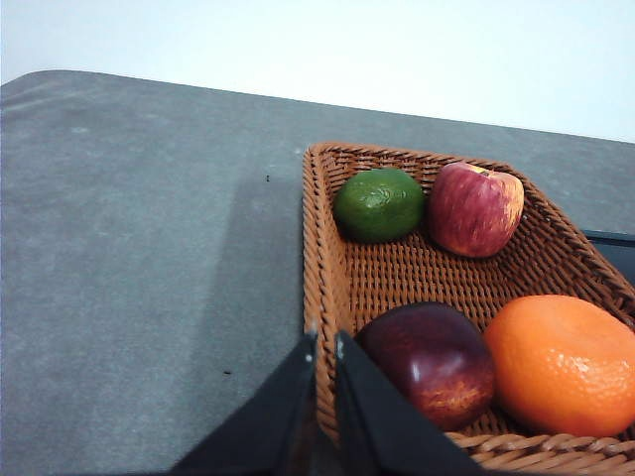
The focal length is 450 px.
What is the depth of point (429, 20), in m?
0.656
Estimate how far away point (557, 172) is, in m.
0.611
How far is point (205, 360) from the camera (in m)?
0.260
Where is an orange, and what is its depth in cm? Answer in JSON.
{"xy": [563, 354], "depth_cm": 20.8}
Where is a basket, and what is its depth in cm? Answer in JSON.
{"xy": [353, 280], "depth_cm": 32.3}
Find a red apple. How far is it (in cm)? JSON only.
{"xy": [474, 202], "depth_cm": 33.1}
